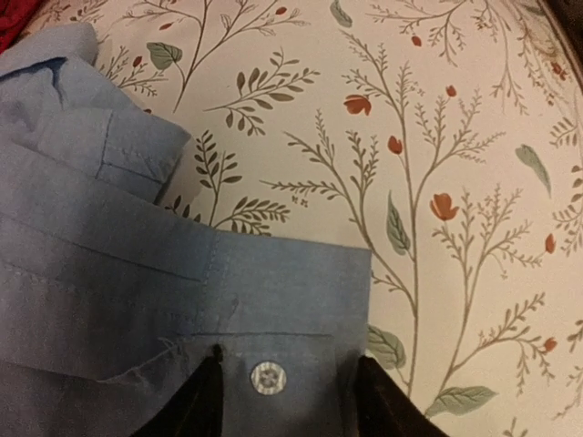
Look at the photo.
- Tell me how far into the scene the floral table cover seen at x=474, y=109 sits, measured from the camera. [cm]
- Maybe 12.5 cm.
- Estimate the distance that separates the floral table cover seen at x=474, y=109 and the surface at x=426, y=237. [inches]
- Just about 2.8 in.
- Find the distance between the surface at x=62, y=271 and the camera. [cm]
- I'd say 8.3 cm.
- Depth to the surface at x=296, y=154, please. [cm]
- Depth: 12.3 cm.
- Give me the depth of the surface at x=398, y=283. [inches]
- The depth is 4.1 in.
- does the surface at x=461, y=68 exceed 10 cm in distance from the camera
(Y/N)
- Y.
